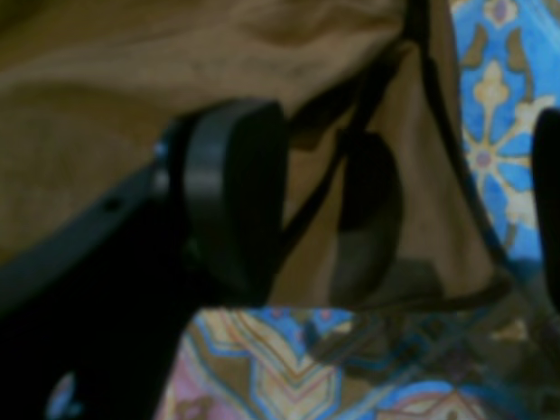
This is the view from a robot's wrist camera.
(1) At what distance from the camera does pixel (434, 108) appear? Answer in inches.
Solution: 6.4 inches
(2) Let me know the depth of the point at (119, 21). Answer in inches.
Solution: 7.0 inches
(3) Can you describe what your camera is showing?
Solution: A blurry close-up shows a rumpled brown cloth with dark edging lying on a colourful blue, pink and white patterned surface, with dark gripper parts in front.
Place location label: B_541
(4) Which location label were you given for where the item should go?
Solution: B_541
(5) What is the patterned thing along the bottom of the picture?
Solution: A colourful patterned cloth or covering
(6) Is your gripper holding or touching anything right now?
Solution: The dark gripper parts are right over the brown cloth, but it isn't clear whether they are touching or holding it.
